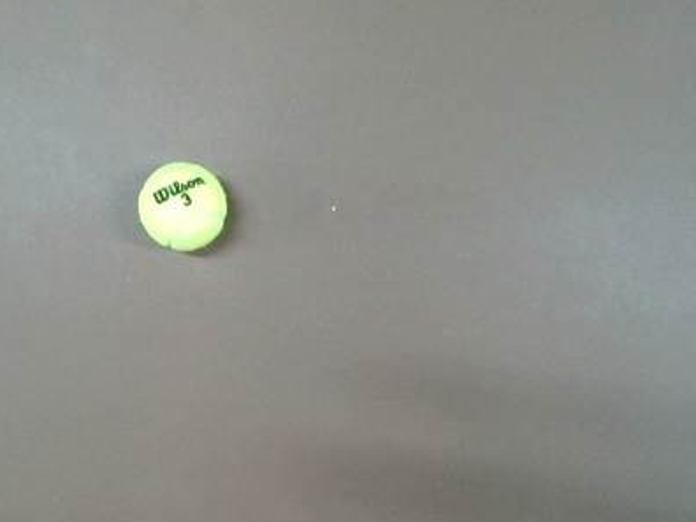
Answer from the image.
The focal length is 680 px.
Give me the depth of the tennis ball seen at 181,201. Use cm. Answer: Looking through the camera, the tennis ball seen at 181,201 is about 51.0 cm away.
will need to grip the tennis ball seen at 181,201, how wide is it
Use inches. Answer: In reality, the tennis ball seen at 181,201 is 2.6 in wide.
